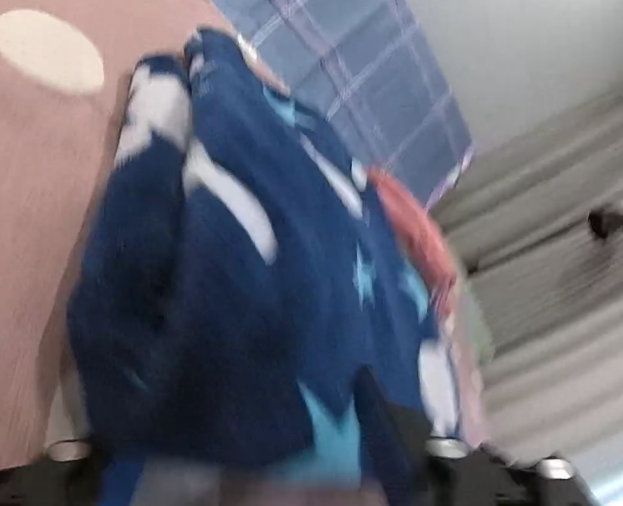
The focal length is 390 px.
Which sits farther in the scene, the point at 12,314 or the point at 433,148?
the point at 433,148

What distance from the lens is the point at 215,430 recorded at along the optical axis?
8.5 cm

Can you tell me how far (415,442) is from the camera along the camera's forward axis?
8.1cm

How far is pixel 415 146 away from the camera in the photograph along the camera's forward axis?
51.33 inches

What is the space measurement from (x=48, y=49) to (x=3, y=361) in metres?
0.14

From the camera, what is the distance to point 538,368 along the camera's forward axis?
1.20 metres

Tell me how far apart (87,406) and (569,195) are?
5.872 ft

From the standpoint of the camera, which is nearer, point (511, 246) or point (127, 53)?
point (127, 53)

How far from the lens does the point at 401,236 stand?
60.5cm

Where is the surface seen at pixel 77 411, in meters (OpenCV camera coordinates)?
(-0.060, 0.041, 0.082)

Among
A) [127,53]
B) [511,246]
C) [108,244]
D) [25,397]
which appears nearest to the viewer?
[25,397]

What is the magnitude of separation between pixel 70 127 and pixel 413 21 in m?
1.26

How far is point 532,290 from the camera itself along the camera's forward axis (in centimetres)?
134.0

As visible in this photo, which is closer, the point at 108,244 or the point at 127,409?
the point at 127,409

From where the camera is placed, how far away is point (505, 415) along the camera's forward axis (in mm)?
1193

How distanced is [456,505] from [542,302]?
151.2 cm

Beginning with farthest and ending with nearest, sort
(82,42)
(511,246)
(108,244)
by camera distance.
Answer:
1. (511,246)
2. (82,42)
3. (108,244)

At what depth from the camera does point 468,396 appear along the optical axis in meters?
0.67

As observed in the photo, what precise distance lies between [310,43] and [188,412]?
101.9 cm

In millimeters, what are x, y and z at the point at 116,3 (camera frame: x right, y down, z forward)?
(-127, -177, 206)

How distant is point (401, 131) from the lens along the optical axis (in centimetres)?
124.0

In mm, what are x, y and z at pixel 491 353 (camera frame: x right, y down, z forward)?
(628, 331, 1211)

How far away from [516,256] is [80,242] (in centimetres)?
161.9
